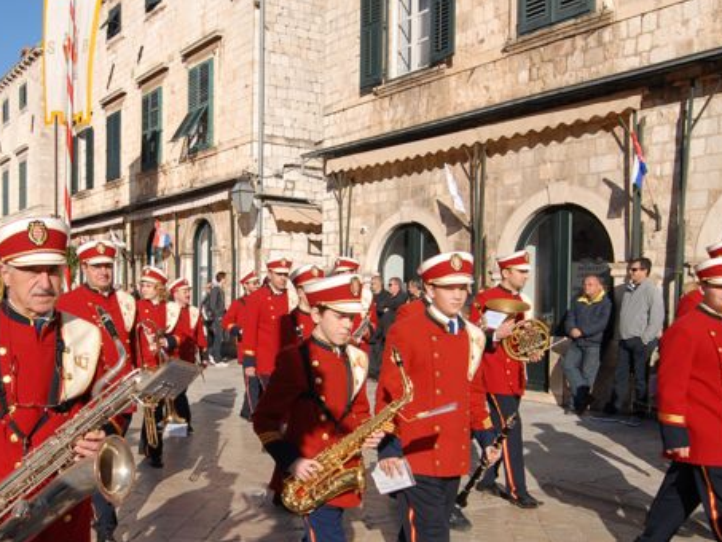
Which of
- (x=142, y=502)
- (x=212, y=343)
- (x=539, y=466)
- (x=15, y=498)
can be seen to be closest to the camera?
(x=15, y=498)

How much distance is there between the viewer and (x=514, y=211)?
12.7 metres

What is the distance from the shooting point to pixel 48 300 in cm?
277

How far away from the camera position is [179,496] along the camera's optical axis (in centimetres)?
680

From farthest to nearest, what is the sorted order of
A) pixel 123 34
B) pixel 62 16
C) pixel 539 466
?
pixel 123 34 → pixel 62 16 → pixel 539 466

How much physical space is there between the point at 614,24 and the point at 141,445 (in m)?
8.35

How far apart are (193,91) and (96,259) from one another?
49.6 ft

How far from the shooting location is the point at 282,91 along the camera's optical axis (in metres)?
18.9

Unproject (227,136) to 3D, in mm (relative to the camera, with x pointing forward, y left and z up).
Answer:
(19466, 3298, 3291)

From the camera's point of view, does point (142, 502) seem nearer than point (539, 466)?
Yes

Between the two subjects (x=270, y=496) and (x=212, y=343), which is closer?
(x=270, y=496)

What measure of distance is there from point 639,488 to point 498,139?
6.55 metres

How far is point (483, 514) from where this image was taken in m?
6.56

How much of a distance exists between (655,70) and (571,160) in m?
1.71

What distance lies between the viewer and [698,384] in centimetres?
533

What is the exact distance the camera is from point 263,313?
29.2 feet

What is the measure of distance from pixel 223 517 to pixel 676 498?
10.7 ft

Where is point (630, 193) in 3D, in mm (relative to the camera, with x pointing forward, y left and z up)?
(11245, -3531, 1009)

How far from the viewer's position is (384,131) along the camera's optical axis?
1461 cm

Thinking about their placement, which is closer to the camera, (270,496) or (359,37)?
(270,496)

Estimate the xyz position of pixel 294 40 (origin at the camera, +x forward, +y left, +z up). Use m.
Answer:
(19.07, 1.62, 5.42)

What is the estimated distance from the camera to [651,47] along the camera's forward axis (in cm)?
1110

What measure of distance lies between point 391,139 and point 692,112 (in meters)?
5.05
